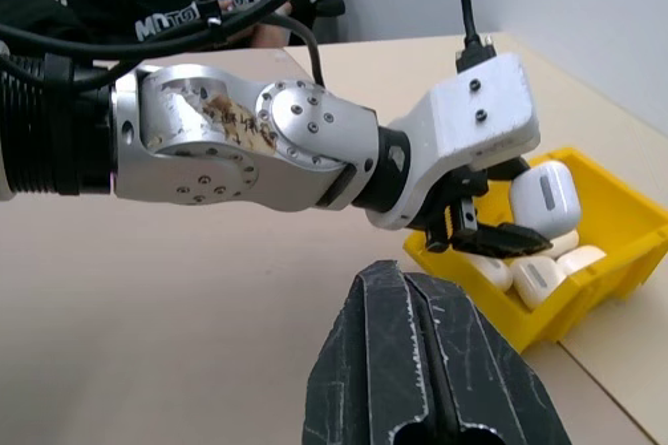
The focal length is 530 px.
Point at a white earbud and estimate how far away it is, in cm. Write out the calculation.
Pixel: (543, 194)
Opposite edges: (536, 168), (553, 238)
Apparent size = sqrt((553 - 536)**2 + (238 - 168)**2) = 72 px
Physical size ~ 4.5 cm
Distance from the camera = focal length * physical size / apparent size = 530 * 4.5 / 72 = 33.1 cm
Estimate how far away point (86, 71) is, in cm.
22.1
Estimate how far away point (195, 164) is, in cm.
24.0
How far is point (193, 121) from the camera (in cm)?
23.1
